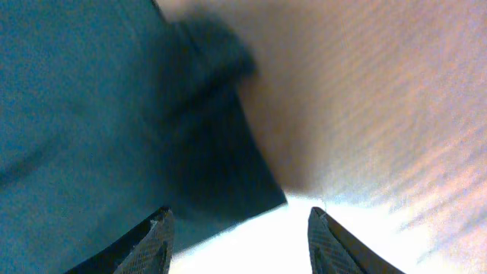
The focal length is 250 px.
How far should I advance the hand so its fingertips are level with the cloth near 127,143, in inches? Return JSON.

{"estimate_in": 2.0}

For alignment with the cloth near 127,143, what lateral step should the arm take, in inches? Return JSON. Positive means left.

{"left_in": 2.5}

